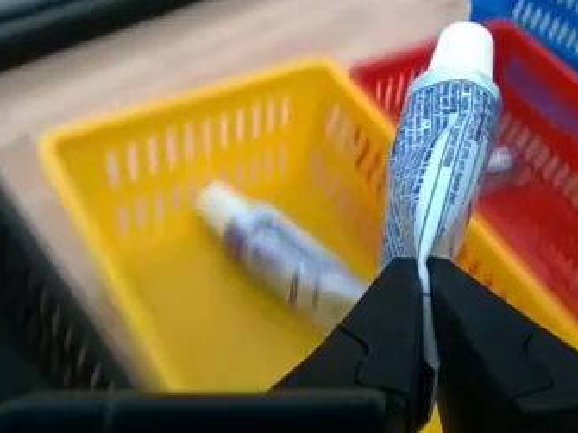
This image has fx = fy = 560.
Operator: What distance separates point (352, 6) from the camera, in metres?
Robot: About 0.351 metres from the camera.
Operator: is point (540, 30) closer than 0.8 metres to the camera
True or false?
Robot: true
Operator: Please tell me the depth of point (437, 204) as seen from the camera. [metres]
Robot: About 0.112 metres.
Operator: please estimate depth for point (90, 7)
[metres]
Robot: Looks like 0.279 metres.
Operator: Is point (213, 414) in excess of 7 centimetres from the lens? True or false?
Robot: false
